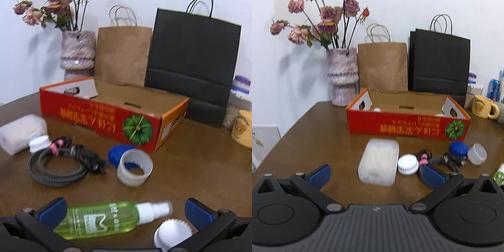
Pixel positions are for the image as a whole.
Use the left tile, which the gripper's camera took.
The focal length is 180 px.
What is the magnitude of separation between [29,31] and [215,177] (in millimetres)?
1025

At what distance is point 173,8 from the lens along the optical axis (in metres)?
0.53

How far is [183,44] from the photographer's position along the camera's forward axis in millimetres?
472

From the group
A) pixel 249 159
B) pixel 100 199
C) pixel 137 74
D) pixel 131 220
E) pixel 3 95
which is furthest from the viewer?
pixel 3 95

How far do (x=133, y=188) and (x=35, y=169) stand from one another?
0.14 m

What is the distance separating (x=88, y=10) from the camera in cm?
63.7

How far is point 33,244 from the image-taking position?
0.161 feet

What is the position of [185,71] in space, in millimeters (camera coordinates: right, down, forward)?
(170, -164, 495)

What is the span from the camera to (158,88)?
1.773ft

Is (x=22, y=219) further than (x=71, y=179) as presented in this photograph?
No

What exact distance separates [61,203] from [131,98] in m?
0.48

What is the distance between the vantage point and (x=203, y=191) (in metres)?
0.24

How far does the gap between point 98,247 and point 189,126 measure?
1.319 feet

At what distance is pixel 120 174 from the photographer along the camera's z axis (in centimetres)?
24.2

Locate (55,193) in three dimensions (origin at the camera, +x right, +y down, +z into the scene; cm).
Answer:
(-9.3, 8.5, 21.2)

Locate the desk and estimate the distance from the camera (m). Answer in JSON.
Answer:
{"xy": [199, 175], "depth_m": 0.277}

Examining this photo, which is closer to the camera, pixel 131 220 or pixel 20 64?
pixel 131 220

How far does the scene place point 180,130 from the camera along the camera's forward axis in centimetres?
43.7
